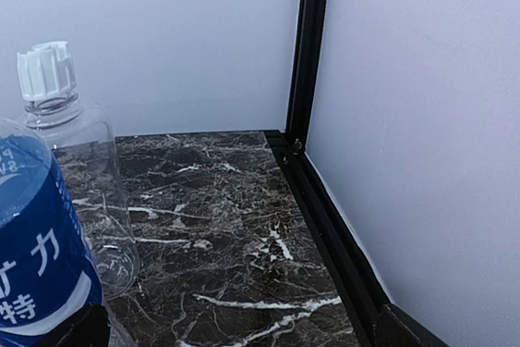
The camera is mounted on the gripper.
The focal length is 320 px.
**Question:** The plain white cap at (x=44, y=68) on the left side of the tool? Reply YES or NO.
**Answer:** YES

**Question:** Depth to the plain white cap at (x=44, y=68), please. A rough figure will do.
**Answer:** 14 centimeters

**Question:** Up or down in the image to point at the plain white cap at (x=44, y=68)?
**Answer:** Up

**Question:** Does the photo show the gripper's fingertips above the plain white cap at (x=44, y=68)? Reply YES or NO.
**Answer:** NO

